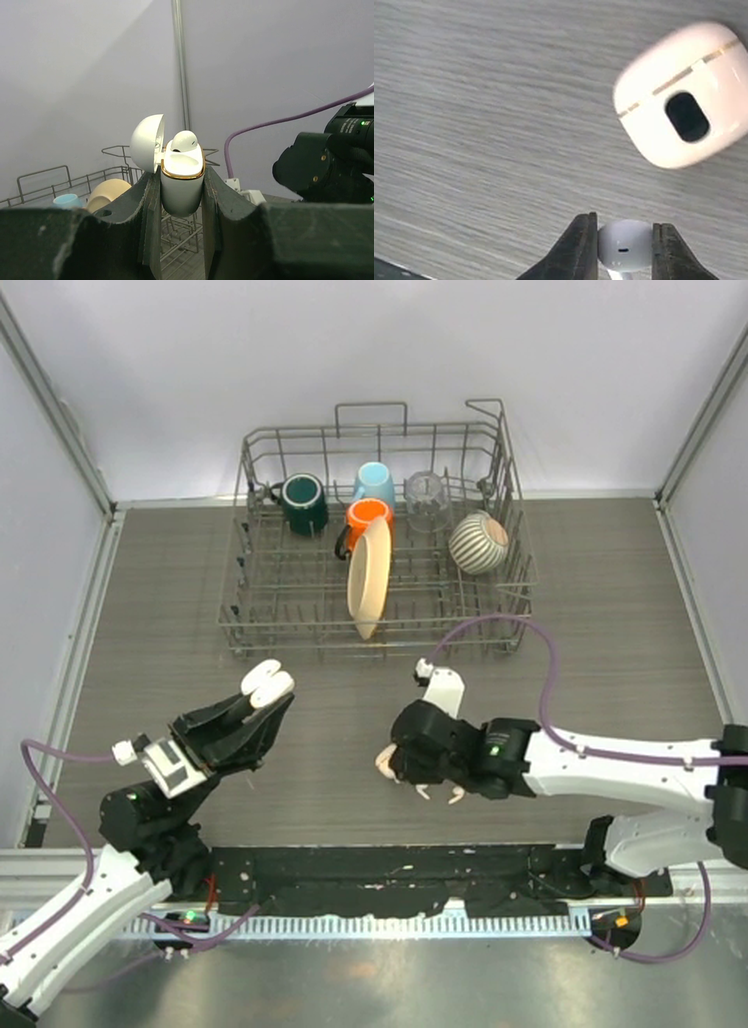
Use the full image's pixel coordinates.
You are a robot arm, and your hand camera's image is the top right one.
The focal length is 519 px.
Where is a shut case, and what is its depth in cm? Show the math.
Location: (689, 95)
Edges: (656, 44), (723, 148)
Size in the image = √((723 - 656)² + (148 - 44)²) = 124 px
True size ≈ 4.4 cm
Depth = focal length · true size / size in the image = 519 · 4.4 / 124 = 18.4 cm
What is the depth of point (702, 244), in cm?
21.7
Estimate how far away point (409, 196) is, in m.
0.27
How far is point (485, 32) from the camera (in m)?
0.23
